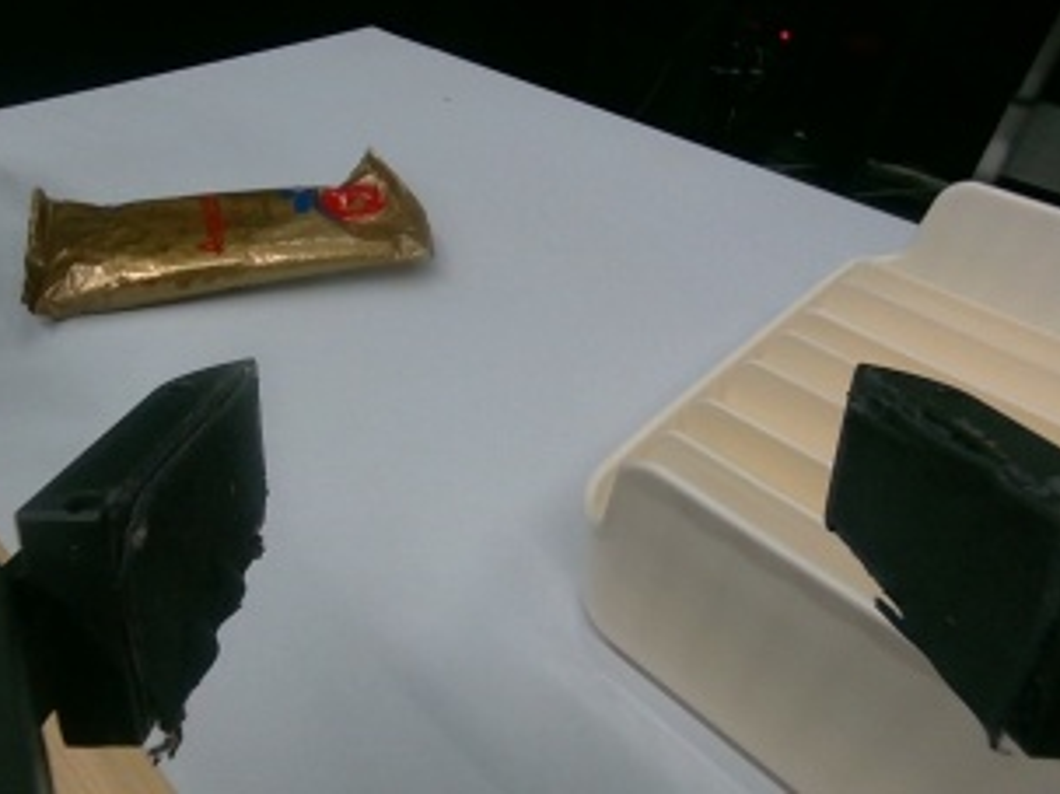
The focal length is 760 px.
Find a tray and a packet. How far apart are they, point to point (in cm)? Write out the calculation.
Tray: pixel (813, 463), depth ≈ 22.4 cm
Packet: pixel (229, 229), depth ≈ 37.6 cm
Offset in the image plane ≈ 24.1 cm
Depth offset = 37.6 - 22.4 = 15.2 cm
Straight-line distance = √(offset in the image plane² + depth offset²) = √(24.1² + 15.2²) = 28.5 cm
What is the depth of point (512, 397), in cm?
33.1
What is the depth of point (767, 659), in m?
0.179
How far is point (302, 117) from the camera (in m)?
0.558
